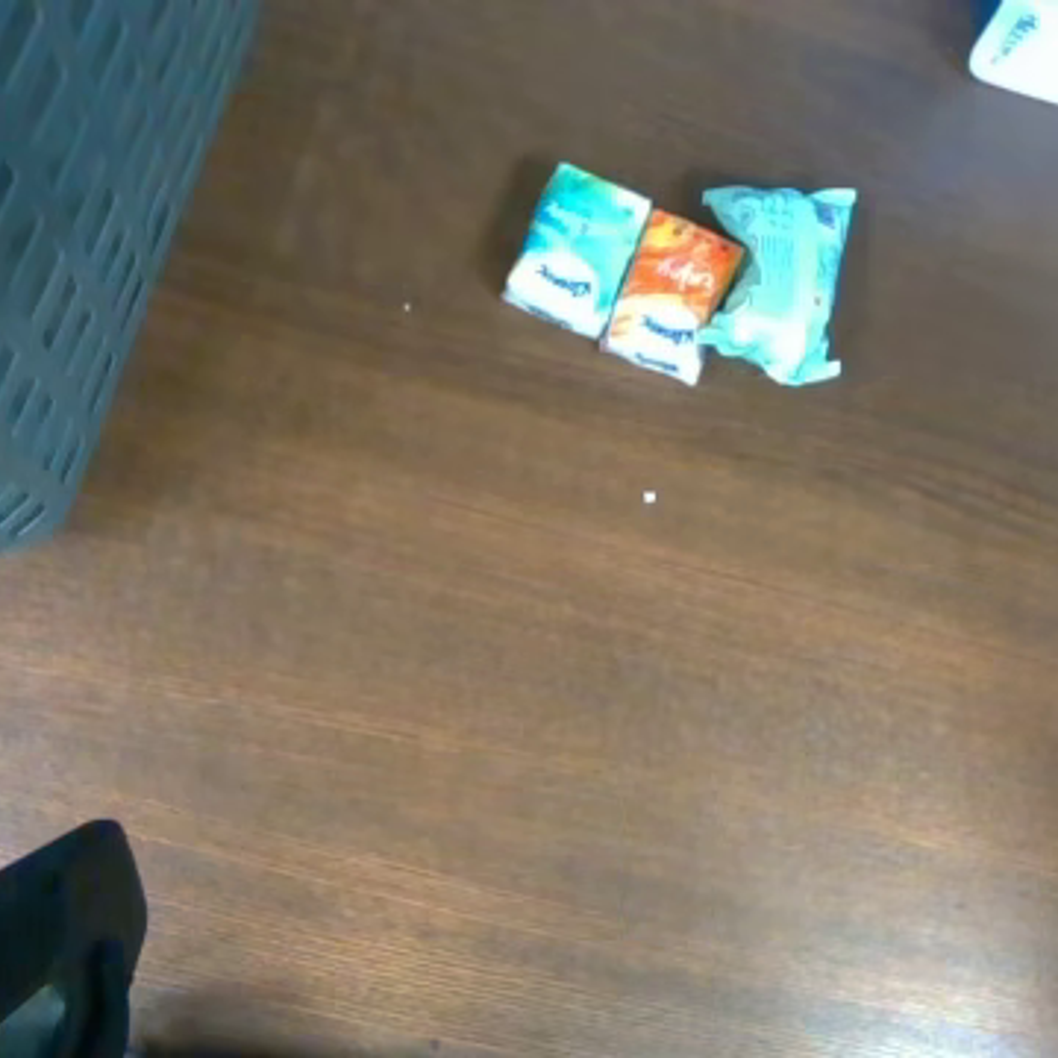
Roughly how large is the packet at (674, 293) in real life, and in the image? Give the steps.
Real size ≈ 7.5 cm
Edge pixels: (646, 368), (699, 228)
Size in the image = sqrt((699 - 646)^2 + (368 - 228)^2) = 150 px
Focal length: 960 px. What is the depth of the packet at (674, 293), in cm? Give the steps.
Distance from the camera = focal length * real size / size in the image = 960 * 7.5 / 150 = 48.0 cm
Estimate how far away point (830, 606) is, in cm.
48.0
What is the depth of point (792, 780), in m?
0.456
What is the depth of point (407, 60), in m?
0.503
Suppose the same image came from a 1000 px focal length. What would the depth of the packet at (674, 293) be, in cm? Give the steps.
Distance from the camera = focal length * real size / size in the image = 1000 * 7.5 / 150 = 50.0 cm
